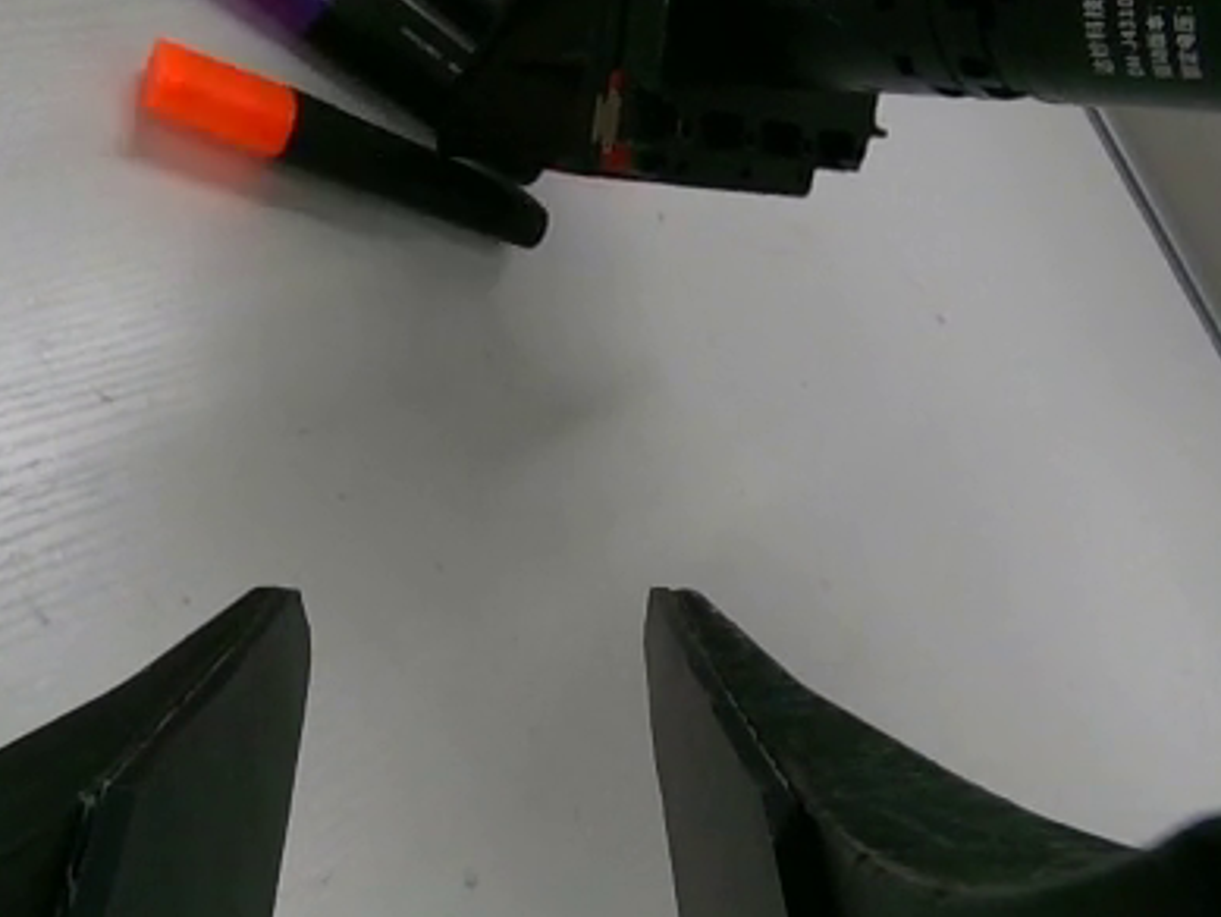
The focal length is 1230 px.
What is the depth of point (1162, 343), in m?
0.513
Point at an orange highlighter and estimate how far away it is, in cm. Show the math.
Pixel: (331, 146)
Edges: (146, 73), (544, 228)
Apparent size = √((544 − 146)² + (228 − 73)²) = 427 px
True size ≈ 10.7 cm
Distance = focal length × true size / apparent size = 1230 × 10.7 / 427 = 30.8 cm
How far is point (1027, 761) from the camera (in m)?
0.382
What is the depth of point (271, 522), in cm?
27.3
